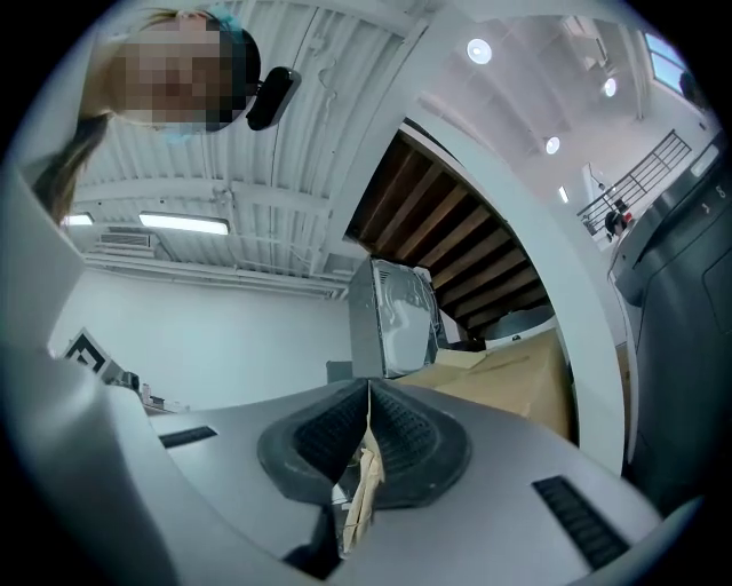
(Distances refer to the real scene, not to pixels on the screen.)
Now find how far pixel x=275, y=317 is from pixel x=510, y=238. 10.4 feet
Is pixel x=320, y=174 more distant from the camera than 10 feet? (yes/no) no
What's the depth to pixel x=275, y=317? 8.3 feet
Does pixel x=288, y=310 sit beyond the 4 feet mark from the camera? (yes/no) yes
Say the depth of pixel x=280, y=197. 4.9 feet
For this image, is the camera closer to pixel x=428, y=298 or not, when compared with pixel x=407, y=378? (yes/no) no
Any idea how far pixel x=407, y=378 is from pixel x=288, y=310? 8.1 feet
